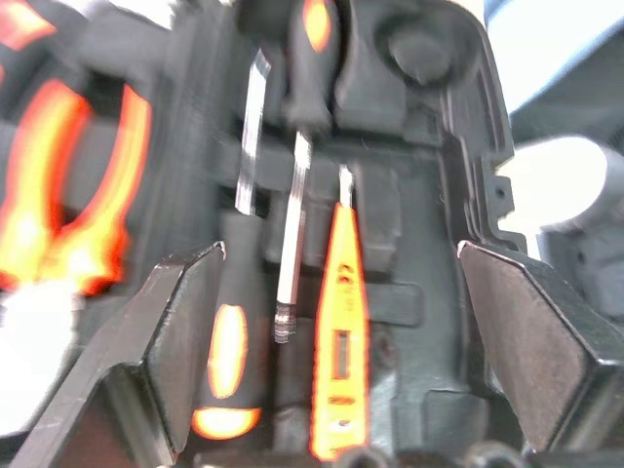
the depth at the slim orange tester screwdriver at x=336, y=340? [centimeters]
14.0 centimeters
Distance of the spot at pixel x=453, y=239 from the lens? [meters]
0.184 meters
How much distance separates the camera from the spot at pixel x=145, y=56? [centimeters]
17.8 centimeters
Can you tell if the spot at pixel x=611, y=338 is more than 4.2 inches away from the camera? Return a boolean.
false
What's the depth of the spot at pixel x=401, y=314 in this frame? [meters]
0.169 meters
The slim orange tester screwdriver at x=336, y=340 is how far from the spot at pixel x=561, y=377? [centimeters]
8.2 centimeters
